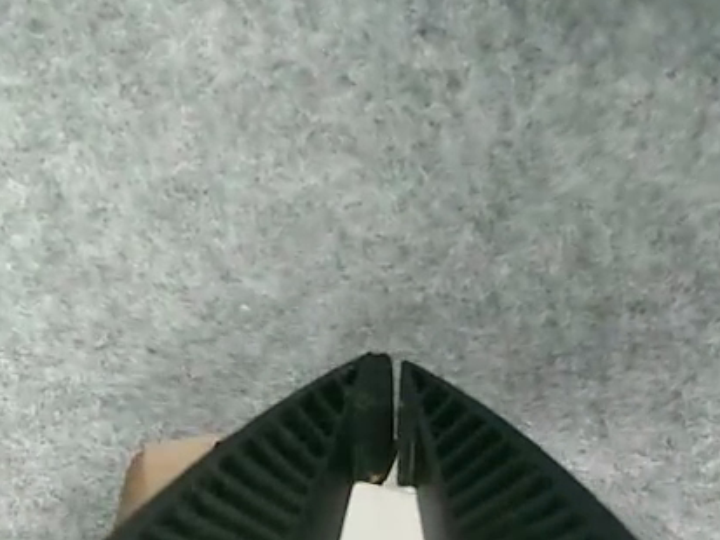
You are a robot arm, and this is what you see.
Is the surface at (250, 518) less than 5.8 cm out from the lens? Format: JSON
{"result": false}
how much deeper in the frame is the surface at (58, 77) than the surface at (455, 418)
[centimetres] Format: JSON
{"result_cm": 6.7}
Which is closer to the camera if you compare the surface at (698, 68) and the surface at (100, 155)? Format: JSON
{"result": "surface at (698, 68)"}
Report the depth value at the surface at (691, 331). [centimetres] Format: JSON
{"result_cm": 19.5}
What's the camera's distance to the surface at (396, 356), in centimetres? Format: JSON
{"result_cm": 21.2}
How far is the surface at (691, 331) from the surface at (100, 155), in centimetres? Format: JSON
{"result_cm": 15.1}
